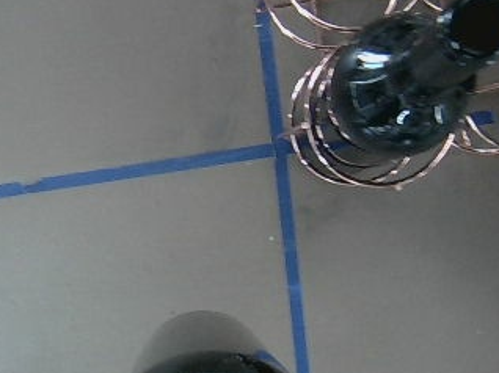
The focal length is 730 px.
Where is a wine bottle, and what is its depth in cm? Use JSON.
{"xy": [404, 79], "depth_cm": 33.6}
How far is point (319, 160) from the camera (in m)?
0.479
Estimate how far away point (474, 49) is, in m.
0.270
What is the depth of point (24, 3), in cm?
51.2
